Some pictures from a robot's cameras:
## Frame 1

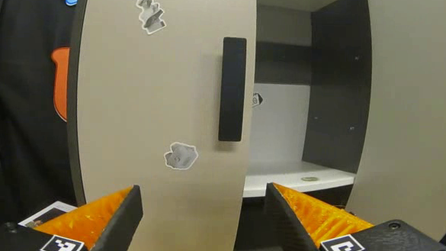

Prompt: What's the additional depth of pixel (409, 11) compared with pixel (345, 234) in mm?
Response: 166

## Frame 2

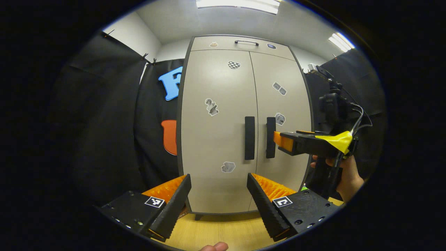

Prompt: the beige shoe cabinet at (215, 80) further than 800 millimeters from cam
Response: No.

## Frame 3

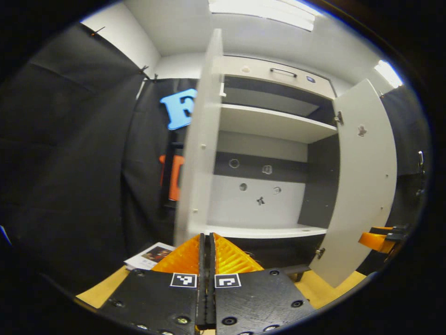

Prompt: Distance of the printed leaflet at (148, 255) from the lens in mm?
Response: 394

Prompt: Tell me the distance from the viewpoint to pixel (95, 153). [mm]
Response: 474

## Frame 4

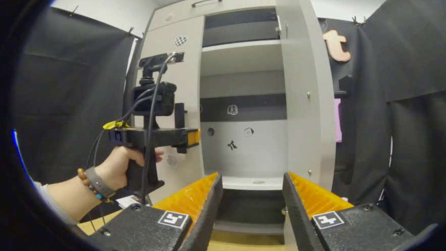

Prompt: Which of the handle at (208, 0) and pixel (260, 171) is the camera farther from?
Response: pixel (260, 171)

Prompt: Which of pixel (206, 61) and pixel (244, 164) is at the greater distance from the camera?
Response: pixel (244, 164)

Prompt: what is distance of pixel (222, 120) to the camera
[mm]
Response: 289

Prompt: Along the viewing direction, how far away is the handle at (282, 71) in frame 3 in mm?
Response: 405

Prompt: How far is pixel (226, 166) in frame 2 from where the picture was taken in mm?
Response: 334

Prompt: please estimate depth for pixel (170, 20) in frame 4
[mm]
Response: 178

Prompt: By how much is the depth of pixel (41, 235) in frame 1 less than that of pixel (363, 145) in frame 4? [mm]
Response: 214

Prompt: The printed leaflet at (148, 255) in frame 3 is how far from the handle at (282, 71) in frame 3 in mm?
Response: 901

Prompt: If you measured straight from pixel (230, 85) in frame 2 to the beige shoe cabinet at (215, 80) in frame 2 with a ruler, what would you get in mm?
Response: 49

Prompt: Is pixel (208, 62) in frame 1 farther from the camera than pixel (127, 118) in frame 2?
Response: No.

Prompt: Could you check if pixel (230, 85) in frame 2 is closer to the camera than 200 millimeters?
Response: No.

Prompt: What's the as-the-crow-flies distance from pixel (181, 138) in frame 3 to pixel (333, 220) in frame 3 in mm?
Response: 855

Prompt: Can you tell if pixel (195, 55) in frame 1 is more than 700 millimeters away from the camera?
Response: No.

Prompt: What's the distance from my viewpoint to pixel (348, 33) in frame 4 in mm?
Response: 277

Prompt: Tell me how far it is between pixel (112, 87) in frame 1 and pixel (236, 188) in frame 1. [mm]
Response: 240

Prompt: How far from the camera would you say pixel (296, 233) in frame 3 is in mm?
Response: 406

